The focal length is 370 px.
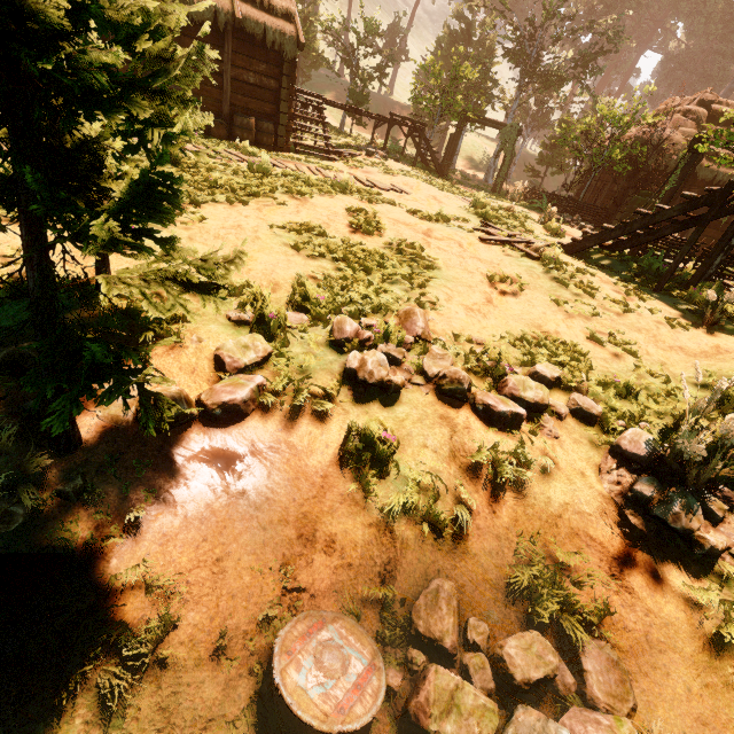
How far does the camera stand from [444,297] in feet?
20.1

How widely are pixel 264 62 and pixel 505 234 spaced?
1061cm

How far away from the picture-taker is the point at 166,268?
238 centimetres

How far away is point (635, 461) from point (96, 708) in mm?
4909

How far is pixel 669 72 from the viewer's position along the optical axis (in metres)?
47.7

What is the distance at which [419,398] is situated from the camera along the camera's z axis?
4.14m

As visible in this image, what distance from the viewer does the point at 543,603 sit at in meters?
3.10

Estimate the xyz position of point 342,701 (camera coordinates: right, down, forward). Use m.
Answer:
(-0.15, 2.00, 2.20)

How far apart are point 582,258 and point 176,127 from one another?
395 inches

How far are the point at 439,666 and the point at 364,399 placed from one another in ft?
7.64

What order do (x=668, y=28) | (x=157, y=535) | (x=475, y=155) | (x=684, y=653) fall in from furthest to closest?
(x=668, y=28) → (x=475, y=155) → (x=684, y=653) → (x=157, y=535)

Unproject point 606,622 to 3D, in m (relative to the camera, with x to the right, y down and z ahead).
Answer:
(2.04, 2.17, 3.12)

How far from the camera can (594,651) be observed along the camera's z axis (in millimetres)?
2945

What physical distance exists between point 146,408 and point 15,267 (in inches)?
149

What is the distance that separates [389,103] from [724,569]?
161ft

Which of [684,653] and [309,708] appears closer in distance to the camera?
[309,708]

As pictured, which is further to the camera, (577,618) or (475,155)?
(475,155)

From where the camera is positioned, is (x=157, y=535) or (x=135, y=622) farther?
(x=157, y=535)

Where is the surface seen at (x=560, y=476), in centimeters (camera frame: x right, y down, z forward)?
(208, 118, 394)

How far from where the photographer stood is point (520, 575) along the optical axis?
3.26 m

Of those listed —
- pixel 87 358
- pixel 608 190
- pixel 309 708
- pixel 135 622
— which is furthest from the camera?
pixel 608 190

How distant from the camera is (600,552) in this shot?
138 inches

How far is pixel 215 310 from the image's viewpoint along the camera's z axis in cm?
247
